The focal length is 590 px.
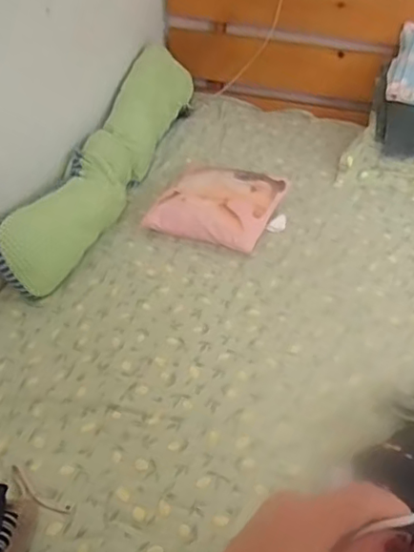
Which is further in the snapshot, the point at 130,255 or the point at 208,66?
the point at 208,66

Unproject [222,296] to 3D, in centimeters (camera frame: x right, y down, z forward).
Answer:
(3.7, 4.8, 135.1)

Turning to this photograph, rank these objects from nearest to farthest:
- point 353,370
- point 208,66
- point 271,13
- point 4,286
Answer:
point 353,370 → point 4,286 → point 271,13 → point 208,66

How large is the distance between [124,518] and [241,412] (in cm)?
29.0

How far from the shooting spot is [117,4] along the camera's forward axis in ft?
6.846

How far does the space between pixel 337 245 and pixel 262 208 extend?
0.211 metres

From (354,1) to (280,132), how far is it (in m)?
0.407

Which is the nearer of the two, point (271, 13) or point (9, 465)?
point (9, 465)

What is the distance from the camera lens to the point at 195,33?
6.749ft

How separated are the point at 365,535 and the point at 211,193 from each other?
126.2cm

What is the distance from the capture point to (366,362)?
118.0cm

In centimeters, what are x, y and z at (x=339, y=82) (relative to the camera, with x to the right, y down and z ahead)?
(42.4, -60.8, 195.4)

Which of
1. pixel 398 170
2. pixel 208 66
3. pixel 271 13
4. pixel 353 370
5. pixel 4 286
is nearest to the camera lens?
pixel 353 370

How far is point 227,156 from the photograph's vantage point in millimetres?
1829

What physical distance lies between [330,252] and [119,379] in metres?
0.640

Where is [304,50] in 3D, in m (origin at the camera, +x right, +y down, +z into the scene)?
(0.307, -0.692, 1.924)

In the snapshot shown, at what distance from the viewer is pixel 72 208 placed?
4.671 ft

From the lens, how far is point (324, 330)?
1272mm

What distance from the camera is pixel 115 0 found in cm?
207.4

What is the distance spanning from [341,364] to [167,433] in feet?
1.255

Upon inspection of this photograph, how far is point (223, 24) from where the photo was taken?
1981mm

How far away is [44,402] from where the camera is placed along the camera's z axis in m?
1.115
